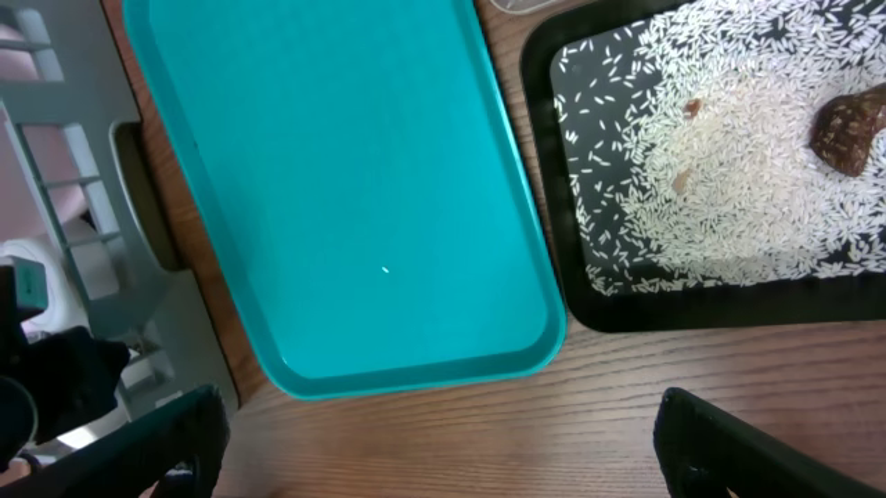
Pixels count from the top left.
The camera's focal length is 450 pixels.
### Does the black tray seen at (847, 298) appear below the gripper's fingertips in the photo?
No.

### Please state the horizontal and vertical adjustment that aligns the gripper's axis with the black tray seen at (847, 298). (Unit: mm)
You'd move 227 mm to the right and 58 mm down.

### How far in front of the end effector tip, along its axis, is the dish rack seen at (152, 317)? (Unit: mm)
Roughly 285 mm ahead of the tips.

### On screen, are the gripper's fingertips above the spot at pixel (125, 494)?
Yes.

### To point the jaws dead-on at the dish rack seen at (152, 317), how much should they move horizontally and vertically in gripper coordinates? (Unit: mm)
The sideways and vertical offset from the gripper's axis to the dish rack seen at (152, 317) is 275 mm to the left and 166 mm down.

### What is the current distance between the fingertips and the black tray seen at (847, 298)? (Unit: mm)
The black tray is 275 mm away.

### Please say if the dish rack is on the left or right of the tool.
I'm going with left.

